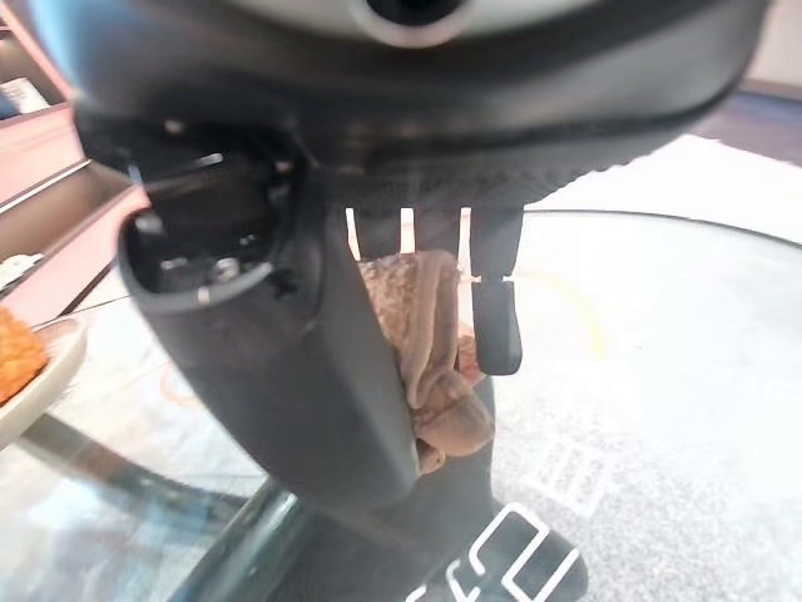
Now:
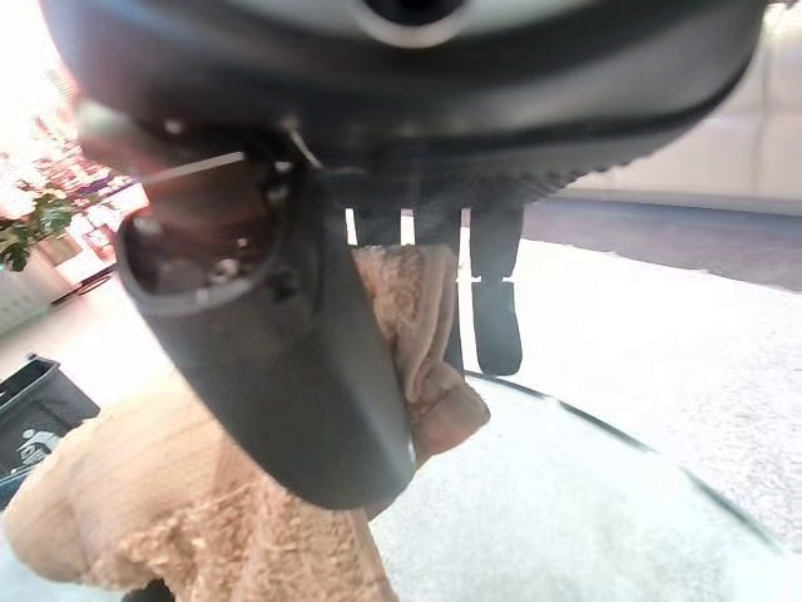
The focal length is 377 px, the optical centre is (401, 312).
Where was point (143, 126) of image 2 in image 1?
on the gripper
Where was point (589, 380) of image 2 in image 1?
[758, 310]
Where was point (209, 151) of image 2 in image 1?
on the gripper
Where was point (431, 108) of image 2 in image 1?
on the gripper
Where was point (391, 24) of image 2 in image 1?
on the gripper
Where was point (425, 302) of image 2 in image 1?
moved
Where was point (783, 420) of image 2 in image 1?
out of view
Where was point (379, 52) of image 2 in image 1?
on the gripper
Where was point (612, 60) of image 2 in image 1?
on the gripper
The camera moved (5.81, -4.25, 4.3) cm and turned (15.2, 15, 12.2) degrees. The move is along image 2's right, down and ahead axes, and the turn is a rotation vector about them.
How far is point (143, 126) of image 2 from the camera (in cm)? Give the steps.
Same point in image 1: it moves with the camera, so can't triangulate
Estimated depth ≈ 5.5 cm
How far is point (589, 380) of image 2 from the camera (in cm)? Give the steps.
Same point in image 1: (758, 310)
Lens distortion: small
Without the rotation = (758, 310) rotated by (-15.2, -15, -12.2) degrees = (610, 349)
Disparity in y = 349 − 380 = -31 px
Pixels from centre = 349 − 312 = 37 px
Depth = (focal length × move down − pixels from centre × move ahead) / disparity = (377 × (-4.25) − 37 × 4.3) / (-31) = (-1602.25 − 159.1) / (-31) = -1761.35 / (-31) = 56.8 cm
